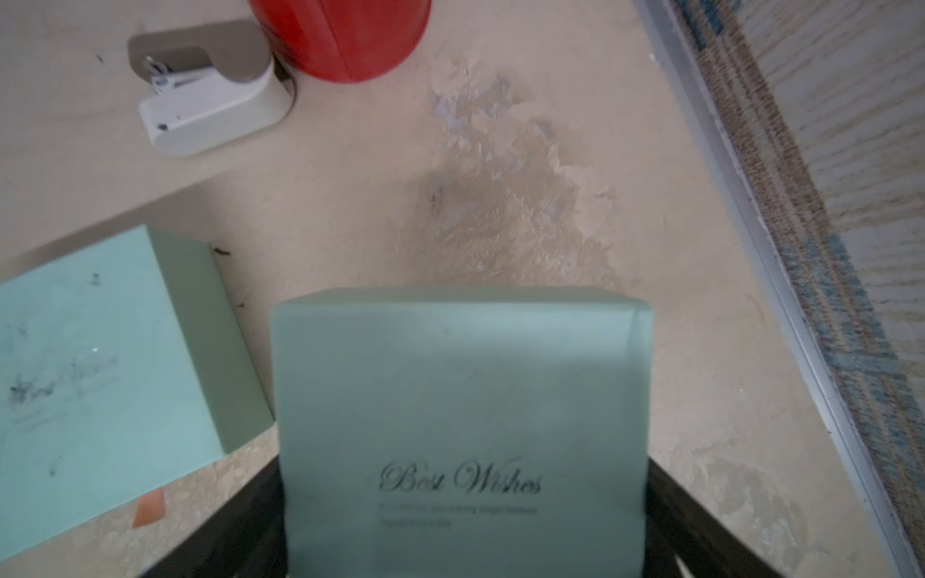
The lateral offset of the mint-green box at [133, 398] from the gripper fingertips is 12.3 centimetres to the left.
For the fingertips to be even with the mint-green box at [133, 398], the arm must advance 2.8 centimetres.
